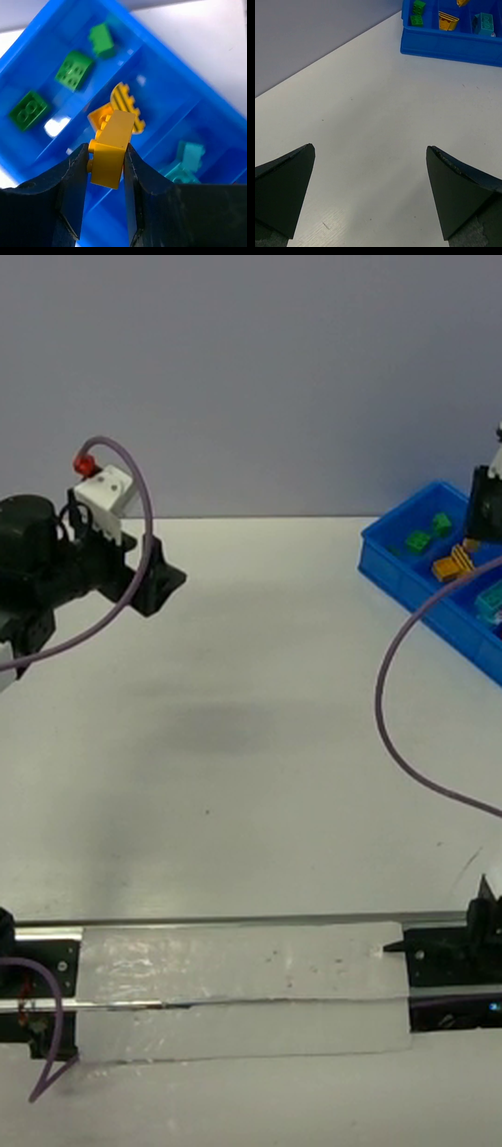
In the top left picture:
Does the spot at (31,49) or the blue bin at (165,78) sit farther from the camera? The blue bin at (165,78).
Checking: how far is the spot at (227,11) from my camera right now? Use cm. 26.5cm from the camera.
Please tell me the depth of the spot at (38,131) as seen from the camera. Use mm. 275mm from the camera.
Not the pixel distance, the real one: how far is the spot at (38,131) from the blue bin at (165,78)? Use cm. Roughly 18.3cm.
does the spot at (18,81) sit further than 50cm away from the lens No
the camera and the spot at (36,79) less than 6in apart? No
